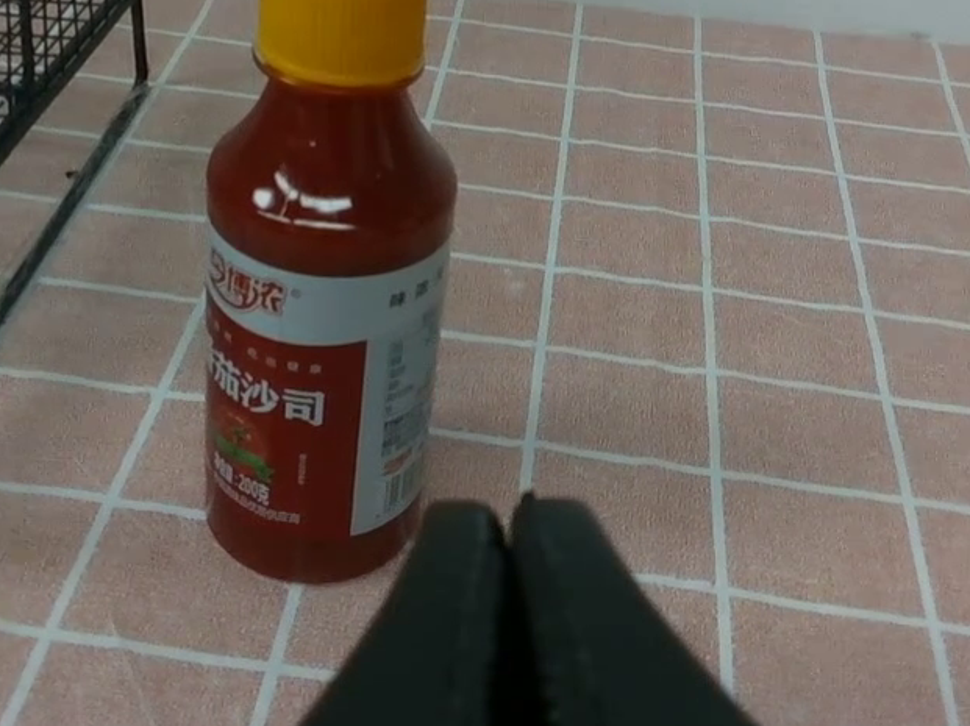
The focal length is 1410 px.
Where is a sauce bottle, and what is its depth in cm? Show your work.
Position in the image: (327, 274)
Opposite edges: (206, 187), (456, 190)
Size in the image = √((456 − 206)² + (190 − 187)²) = 250 px
Real size ≈ 5.0 cm
Depth = focal length × real size ÷ size in the image = 1410 × 5.0 ÷ 250 = 28.2 cm
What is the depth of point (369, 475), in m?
0.309
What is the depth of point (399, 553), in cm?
33.4
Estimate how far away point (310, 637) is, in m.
0.316
